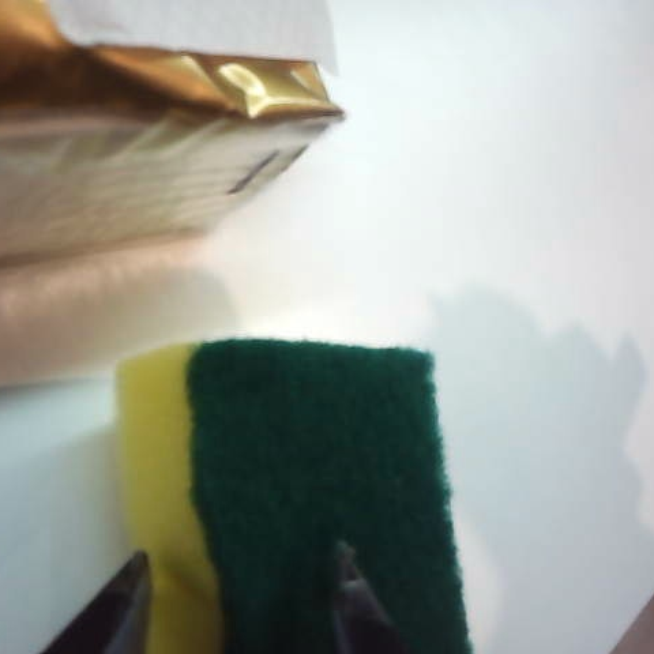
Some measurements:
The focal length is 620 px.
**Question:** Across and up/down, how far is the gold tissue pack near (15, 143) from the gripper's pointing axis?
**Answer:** Left: 2.7 centimetres / up: 6.2 centimetres.

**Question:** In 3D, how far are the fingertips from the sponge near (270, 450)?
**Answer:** Roughly 2.0 centimetres.

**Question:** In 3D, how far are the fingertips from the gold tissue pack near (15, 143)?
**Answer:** Roughly 6.9 centimetres.

